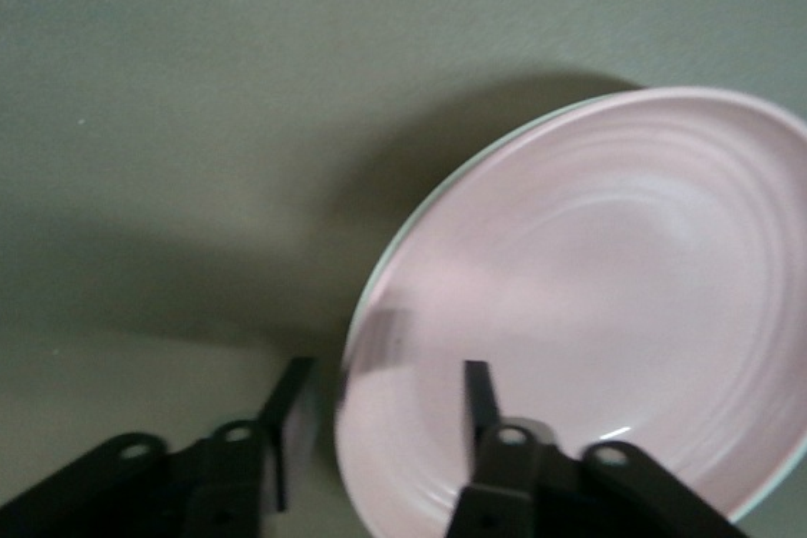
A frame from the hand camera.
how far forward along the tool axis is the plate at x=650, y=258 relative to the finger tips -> 0.034 m
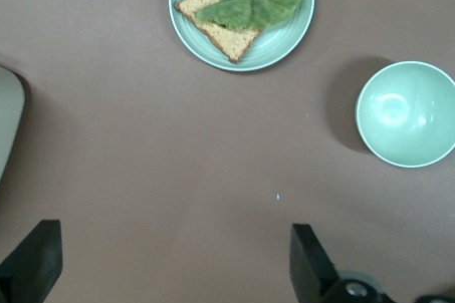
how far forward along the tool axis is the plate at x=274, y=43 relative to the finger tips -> 0.393 m
